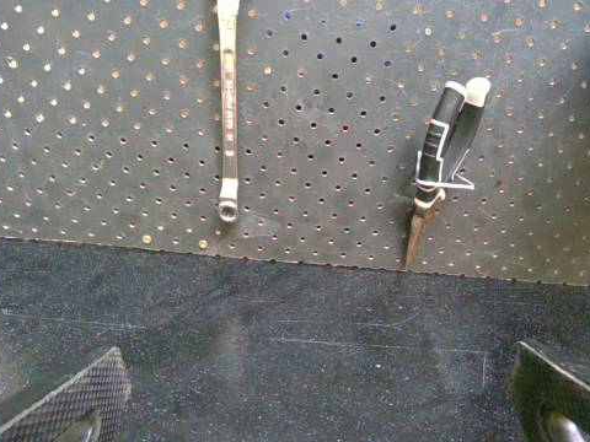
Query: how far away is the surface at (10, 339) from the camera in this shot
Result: Approximately 283 millimeters.
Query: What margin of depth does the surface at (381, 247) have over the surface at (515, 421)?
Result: Approximately 119 millimeters.
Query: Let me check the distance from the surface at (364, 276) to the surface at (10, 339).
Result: Approximately 280 millimeters.
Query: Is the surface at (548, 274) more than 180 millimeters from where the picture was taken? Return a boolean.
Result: True
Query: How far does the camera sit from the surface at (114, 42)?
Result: Approximately 303 millimeters.
